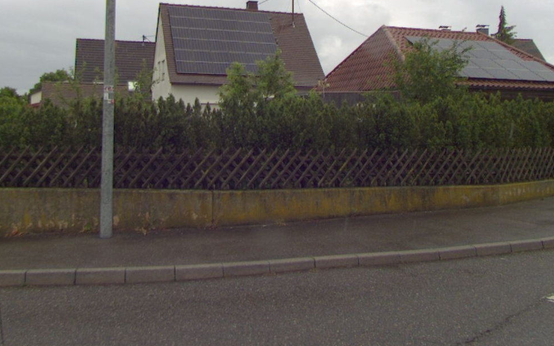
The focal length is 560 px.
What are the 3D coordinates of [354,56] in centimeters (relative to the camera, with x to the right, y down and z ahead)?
(320, -469, 2339)

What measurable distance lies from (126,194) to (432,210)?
473 centimetres

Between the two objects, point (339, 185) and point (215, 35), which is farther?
point (215, 35)

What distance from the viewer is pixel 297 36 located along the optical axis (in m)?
34.1

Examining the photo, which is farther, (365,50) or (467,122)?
(365,50)

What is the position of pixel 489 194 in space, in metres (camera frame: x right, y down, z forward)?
(3.47, 0.32, 9.70)

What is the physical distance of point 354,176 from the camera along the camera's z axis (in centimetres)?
947

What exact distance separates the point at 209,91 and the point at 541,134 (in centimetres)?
2112

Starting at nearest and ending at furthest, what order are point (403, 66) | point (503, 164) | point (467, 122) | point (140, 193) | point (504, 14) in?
point (140, 193) → point (467, 122) → point (503, 164) → point (403, 66) → point (504, 14)

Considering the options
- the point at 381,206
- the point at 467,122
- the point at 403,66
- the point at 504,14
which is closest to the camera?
the point at 381,206

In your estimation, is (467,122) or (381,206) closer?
(381,206)

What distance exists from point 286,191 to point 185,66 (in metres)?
22.8

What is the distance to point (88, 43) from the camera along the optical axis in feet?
166

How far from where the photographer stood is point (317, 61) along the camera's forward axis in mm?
33329

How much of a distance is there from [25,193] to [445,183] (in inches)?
253

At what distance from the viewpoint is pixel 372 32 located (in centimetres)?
2271

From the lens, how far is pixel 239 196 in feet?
26.0

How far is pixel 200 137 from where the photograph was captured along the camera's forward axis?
8.30 meters

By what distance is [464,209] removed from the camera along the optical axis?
9.29 m

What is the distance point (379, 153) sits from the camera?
896cm

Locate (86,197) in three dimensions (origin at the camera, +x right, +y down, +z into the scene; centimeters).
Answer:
(-264, 33, 762)

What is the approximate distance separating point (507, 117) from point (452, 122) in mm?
1414

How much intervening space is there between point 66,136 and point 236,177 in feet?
8.20
